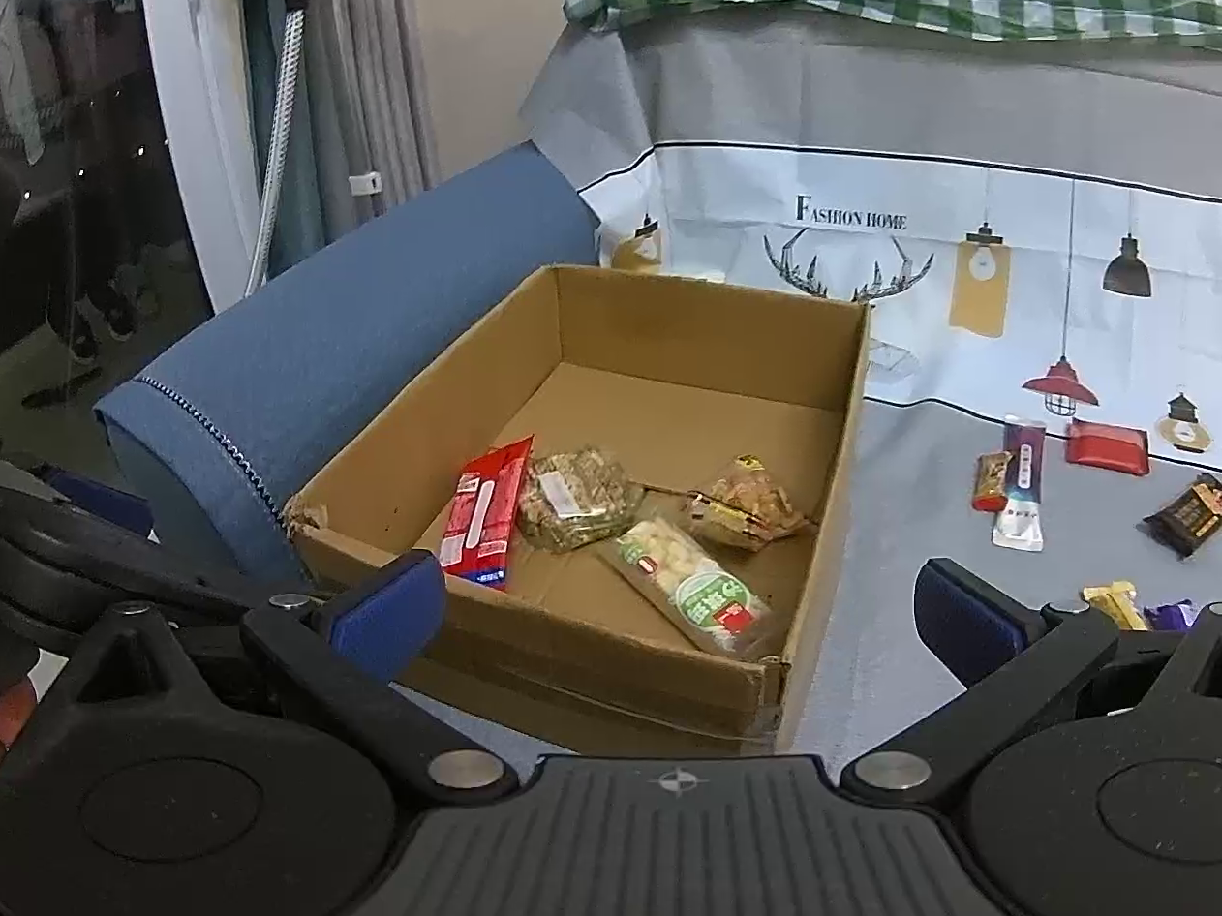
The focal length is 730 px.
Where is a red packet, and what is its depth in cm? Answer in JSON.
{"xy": [487, 507], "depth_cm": 46.7}
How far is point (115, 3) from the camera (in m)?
0.97
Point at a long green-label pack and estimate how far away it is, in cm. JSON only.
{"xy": [698, 585], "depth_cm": 40.8}
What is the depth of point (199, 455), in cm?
37.0
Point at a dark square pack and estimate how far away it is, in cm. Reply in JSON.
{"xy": [1194, 512], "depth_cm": 47.7}
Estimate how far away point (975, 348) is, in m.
0.69
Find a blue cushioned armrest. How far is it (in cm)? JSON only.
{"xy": [320, 362], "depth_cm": 46.5}
